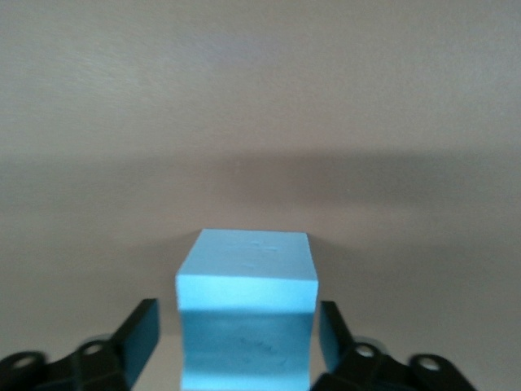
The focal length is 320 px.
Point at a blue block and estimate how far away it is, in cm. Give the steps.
Pixel: (245, 281)
Edge pixels: (178, 310), (315, 310)
Span in the image = 315 - 178 = 137 px
Real span ~ 6.0 cm
Depth = focal length * real span / span in the image = 320 * 6.0 / 137 = 14.0 cm
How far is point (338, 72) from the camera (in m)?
0.167
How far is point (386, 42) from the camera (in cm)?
16.3
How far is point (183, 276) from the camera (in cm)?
13.4
